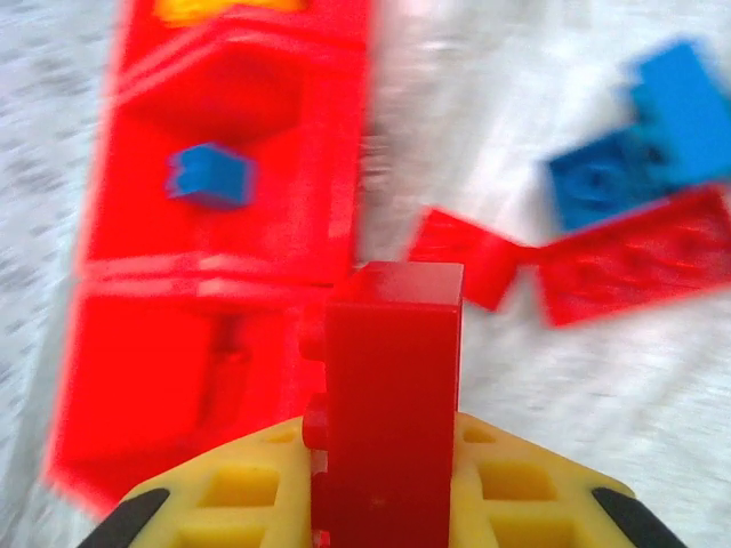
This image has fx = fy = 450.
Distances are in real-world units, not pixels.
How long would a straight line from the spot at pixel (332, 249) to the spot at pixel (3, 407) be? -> Best guess: 54.7 cm.
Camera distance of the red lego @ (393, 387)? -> It's roughly 6.0 cm from the lens.
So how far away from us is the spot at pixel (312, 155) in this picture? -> It's 21.7 cm away.
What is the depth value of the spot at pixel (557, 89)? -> The depth is 19.6 cm.
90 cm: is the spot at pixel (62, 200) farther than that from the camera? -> No.
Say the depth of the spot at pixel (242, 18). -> It's 21.3 cm away.
